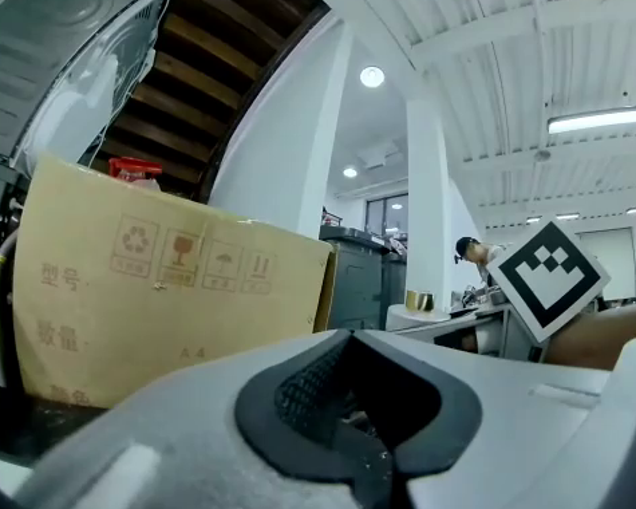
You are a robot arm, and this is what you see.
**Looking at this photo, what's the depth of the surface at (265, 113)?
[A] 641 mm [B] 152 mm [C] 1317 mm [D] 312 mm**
C

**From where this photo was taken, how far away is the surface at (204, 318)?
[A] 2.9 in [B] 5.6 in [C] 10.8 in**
C

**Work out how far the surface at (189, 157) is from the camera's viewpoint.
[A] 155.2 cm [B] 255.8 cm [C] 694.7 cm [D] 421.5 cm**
A

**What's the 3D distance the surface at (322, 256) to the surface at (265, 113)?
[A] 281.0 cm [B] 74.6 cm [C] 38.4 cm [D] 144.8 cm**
D

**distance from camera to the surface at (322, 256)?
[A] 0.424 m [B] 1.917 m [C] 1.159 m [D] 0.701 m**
A

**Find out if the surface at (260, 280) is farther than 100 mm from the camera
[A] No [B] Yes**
B

